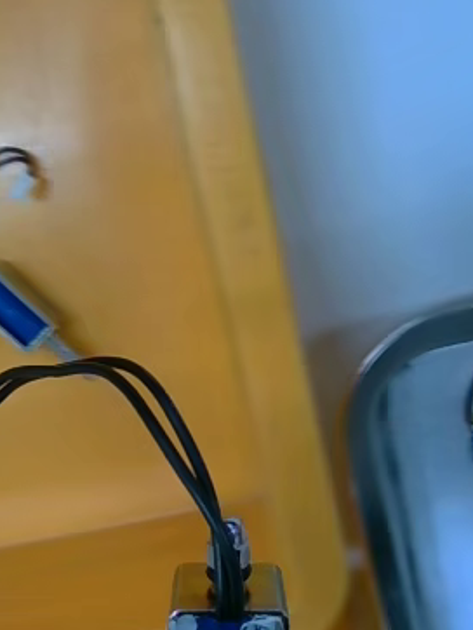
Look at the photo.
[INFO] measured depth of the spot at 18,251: 24 centimeters
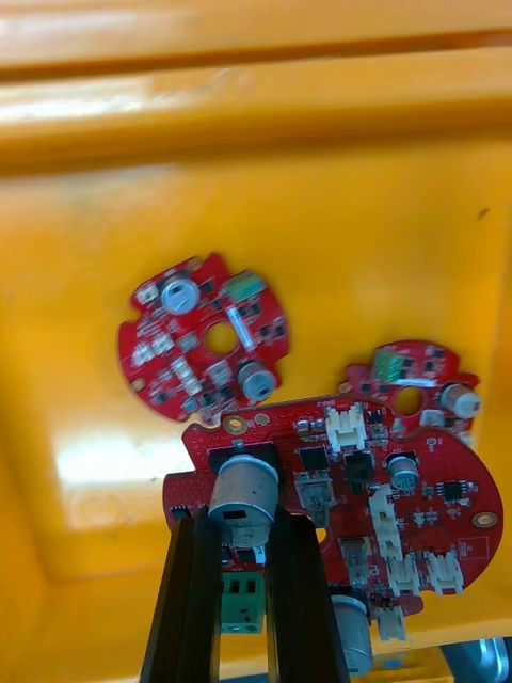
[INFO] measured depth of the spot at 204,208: 21 centimeters
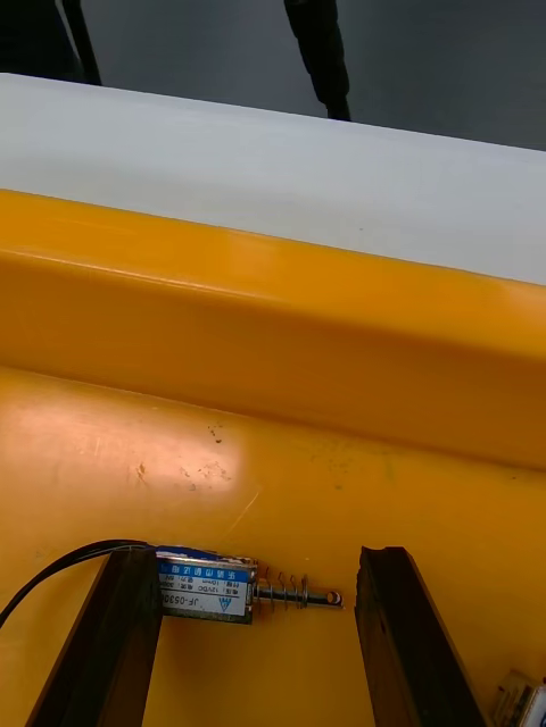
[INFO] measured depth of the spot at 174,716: 11 centimeters
